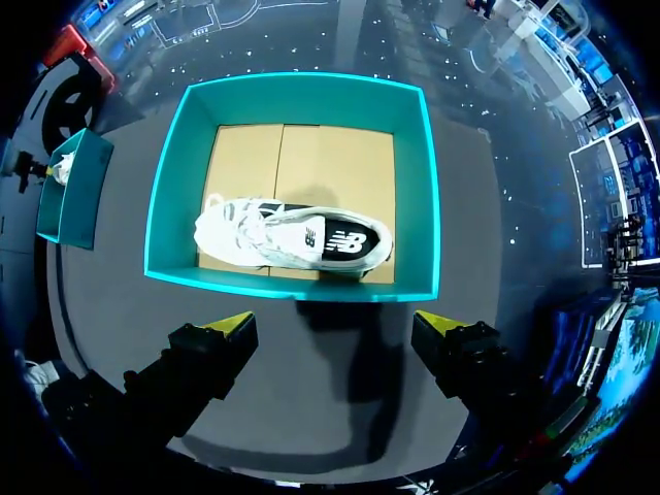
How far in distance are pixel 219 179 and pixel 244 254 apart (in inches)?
6.99

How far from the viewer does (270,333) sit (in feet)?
1.12

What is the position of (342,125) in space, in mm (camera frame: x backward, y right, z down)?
(-373, 15, -211)

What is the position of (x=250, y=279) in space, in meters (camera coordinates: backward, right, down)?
(-0.275, -0.113, 0.056)

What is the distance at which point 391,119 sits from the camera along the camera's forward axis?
33.8 cm

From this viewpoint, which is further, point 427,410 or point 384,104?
point 427,410

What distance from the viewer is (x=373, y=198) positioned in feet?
1.23

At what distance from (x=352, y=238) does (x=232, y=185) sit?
234 mm

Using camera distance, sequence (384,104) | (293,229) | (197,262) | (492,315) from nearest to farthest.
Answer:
(293,229) < (384,104) < (197,262) < (492,315)

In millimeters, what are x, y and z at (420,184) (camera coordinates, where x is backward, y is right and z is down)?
(-275, 116, -73)

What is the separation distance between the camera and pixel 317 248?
257 mm

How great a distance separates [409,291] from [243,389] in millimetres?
362

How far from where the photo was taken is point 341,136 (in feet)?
1.24

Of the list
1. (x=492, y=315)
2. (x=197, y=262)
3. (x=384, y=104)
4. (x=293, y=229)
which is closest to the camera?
(x=293, y=229)

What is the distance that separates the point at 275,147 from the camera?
14.50 inches

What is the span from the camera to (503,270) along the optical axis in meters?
0.39

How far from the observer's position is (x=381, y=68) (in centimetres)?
41.5

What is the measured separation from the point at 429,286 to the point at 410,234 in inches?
3.58

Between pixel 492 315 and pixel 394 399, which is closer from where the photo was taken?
pixel 394 399

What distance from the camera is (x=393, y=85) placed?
25.3 cm

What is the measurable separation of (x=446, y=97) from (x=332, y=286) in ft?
1.74

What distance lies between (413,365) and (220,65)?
0.84 meters

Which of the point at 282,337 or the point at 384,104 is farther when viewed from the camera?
the point at 282,337
